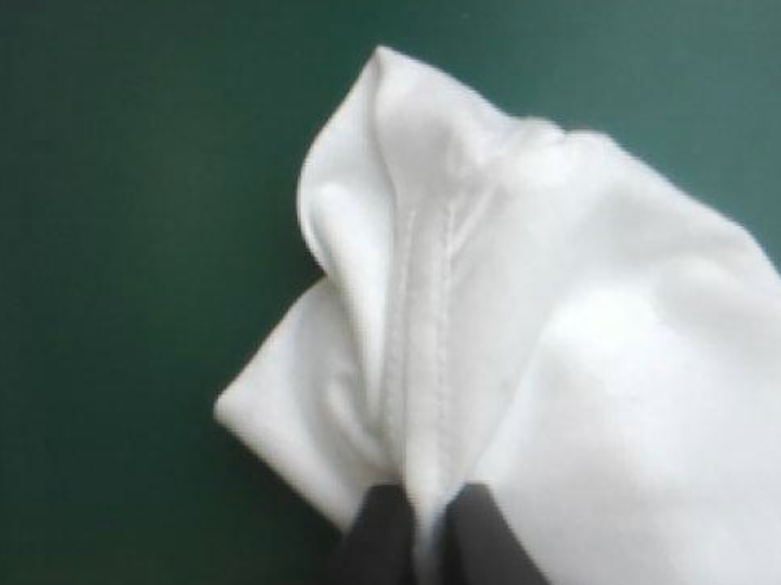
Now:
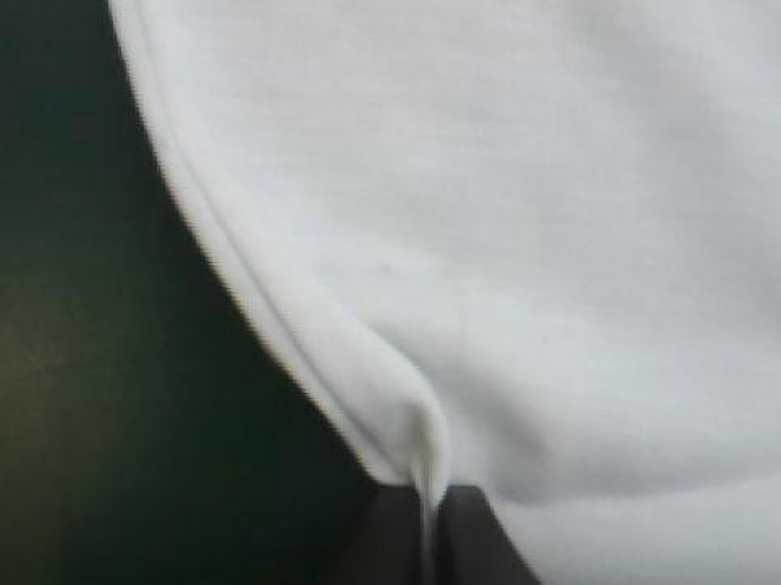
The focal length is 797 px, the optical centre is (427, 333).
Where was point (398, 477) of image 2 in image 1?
moved
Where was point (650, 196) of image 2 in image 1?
out of view
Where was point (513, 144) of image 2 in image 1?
out of view
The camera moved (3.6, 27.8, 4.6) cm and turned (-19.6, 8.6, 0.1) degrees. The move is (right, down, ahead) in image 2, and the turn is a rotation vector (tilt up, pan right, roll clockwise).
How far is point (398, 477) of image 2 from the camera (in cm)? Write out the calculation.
Same point in image 1: it moved, so can't triangulate
Depth ≈ 12.0 cm
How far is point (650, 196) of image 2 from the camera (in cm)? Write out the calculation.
Same point in image 1: out of view, so can't triangulate
Depth ≈ 12.7 cm
